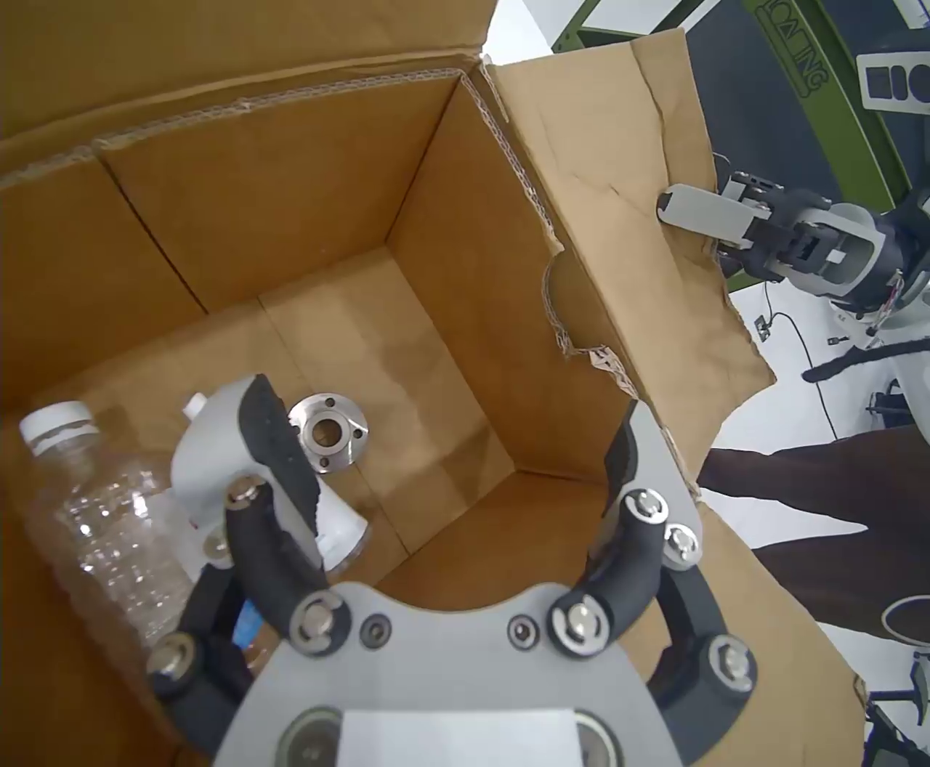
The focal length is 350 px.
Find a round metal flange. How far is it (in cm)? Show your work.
Position in the image: (330, 424)
Opposite edges: (314, 394), (349, 464)
Size in pixels = √((349 - 314)² + (464 - 394)²) = 78 px
Actual size ≈ 5.4 cm
Depth = focal length · actual size / size in pixels = 350 · 5.4 / 78 = 24.2 cm
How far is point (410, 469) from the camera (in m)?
0.274
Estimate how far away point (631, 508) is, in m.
0.081
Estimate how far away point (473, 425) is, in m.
0.300
